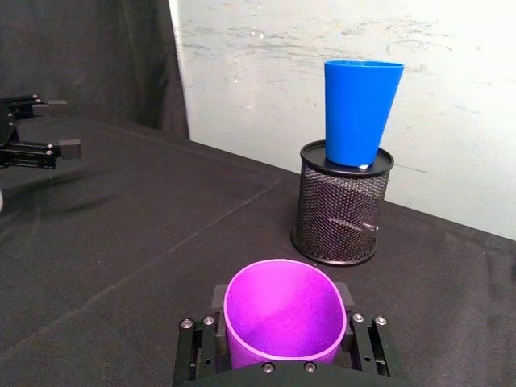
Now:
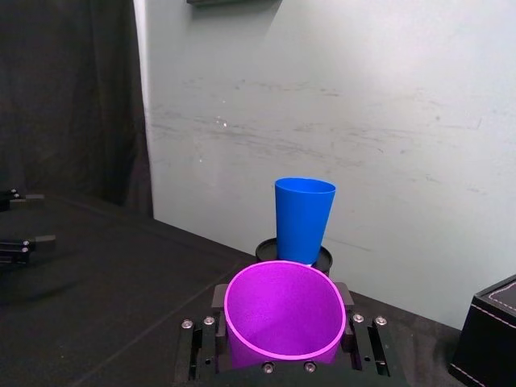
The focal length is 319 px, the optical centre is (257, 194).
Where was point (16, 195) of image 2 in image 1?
[38, 100]
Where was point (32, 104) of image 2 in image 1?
[55, 21]
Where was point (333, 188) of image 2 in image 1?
[400, 66]
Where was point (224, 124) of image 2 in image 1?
[260, 35]
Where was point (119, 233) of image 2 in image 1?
[154, 153]
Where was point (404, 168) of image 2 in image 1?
[479, 69]
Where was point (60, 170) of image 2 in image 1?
[93, 96]
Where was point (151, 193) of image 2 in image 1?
[186, 121]
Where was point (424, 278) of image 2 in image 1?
[490, 201]
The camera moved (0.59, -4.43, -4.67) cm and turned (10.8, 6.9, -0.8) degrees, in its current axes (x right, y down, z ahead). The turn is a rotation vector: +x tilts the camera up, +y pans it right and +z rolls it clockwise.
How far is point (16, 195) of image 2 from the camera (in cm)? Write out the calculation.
In image 1: (38, 100)
Lens distortion: small
Without the rotation = (38, 100) rotated by (-10.8, -6.9, 0.8) degrees = (-12, 153)
Parallax in y = 153 - 195 = -42 px
Pixels from centre = 153 - 194 = -41 px
Depth = (focal length * move down - pixels from centre * move ahead) / parallax = (319 * (-4.43) - (-41) * (-4.67)) / (-42) = (-1413.17 - 191.47) / (-42) = -1604.64 / (-42) = 38.2 cm
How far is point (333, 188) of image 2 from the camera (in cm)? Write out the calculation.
In image 1: (400, 66)
Lens distortion: small
Without the rotation = (400, 66) rotated by (-10.8, -6.9, 0.8) degrees = (351, 137)
Parallax in y = 137 - 188 = -51 px
Pixels from centre = 137 - 194 = -57 px
Depth = (focal length * move down - pixels from centre * move ahead) / parallax = (319 * (-4.43) - (-57) * (-4.67)) / (-51) = (-1413.17 - 266.19) / (-51) = -1679.36 / (-51) = 32.9 cm
